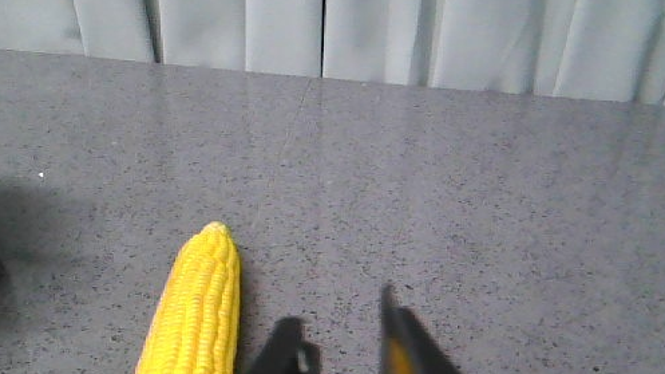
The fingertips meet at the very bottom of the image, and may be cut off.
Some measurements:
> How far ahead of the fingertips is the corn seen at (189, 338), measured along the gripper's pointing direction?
19.5 cm along the approach axis.
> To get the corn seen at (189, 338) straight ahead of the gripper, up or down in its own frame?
Go down.
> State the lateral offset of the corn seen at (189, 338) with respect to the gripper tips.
That's 8.0 cm left.
